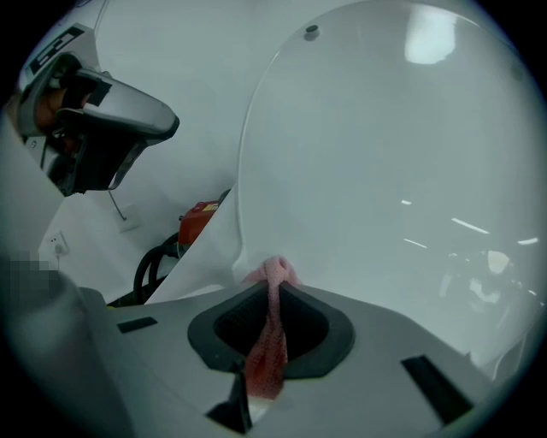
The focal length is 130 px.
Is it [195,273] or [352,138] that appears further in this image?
[195,273]

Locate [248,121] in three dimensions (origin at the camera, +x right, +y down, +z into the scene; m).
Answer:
(-0.028, -0.105, 0.118)

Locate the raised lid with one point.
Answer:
[385, 172]

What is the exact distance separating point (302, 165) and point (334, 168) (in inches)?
0.99

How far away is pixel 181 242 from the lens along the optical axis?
316 millimetres

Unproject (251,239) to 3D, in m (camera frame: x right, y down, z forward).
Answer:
(-0.024, 0.021, 0.135)

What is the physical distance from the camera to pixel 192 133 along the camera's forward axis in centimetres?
43.6

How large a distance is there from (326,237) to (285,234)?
35 mm

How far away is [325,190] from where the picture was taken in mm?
93

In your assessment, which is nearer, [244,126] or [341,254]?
[341,254]

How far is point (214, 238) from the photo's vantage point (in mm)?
141

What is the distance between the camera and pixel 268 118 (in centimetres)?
10.7

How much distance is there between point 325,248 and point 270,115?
0.430 ft

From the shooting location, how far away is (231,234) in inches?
5.65

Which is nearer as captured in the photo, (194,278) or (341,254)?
(341,254)

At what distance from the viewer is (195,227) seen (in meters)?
0.306

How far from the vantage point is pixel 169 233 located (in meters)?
0.474

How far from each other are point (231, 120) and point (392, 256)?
0.751m
